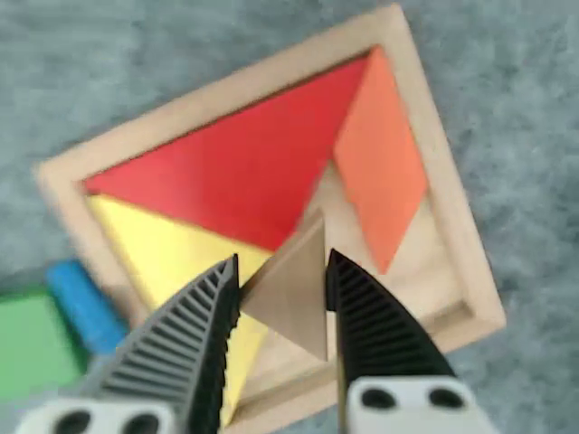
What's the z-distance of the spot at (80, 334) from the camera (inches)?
Maybe 5.4 inches.
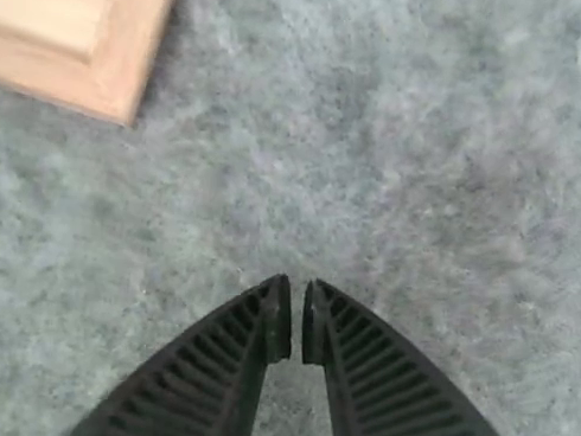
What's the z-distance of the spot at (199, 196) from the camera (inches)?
Maybe 5.3 inches.
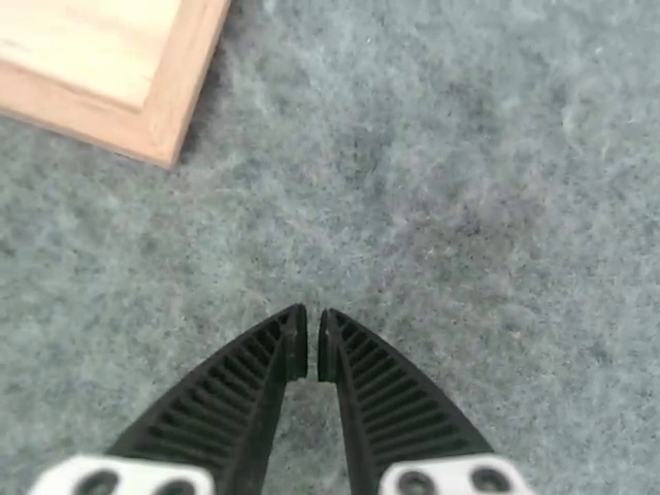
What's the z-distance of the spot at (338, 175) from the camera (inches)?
Maybe 5.5 inches.
